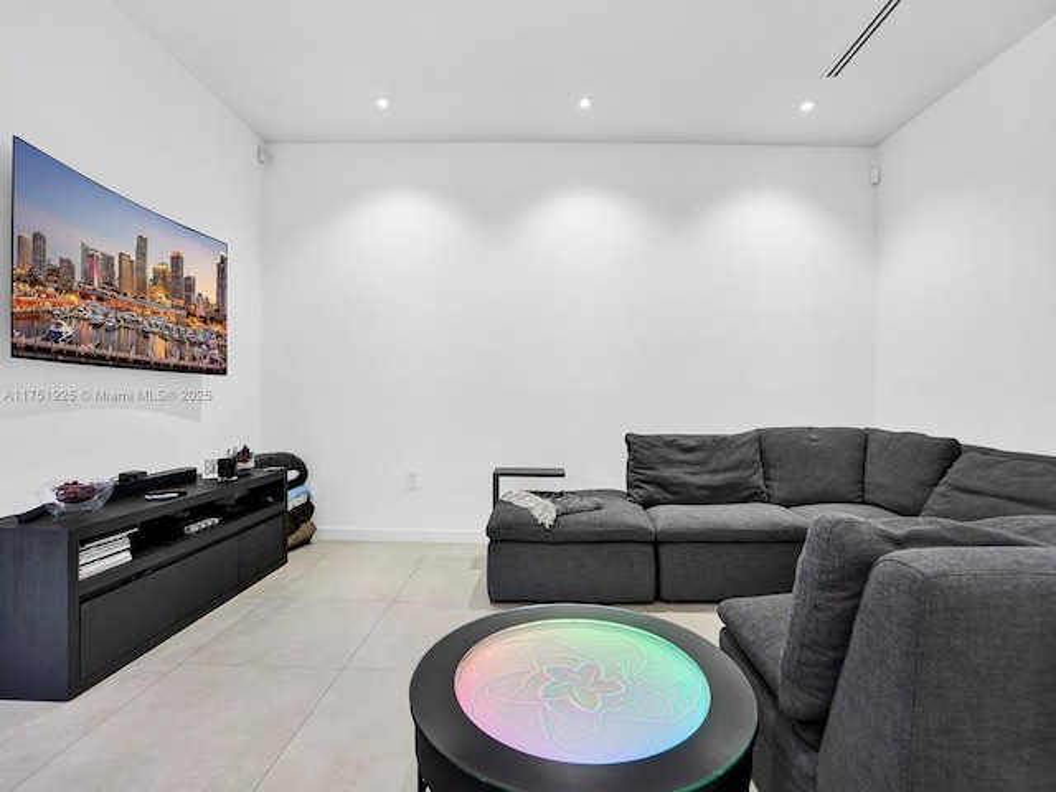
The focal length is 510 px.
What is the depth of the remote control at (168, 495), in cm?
253.4
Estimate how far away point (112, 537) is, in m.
2.13
